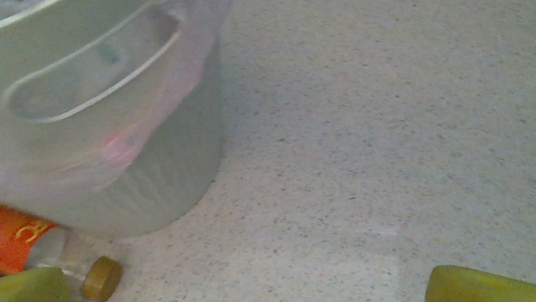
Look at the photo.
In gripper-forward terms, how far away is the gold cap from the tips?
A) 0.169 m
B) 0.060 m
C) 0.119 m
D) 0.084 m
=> A) 0.169 m
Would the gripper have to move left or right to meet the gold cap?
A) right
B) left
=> B) left
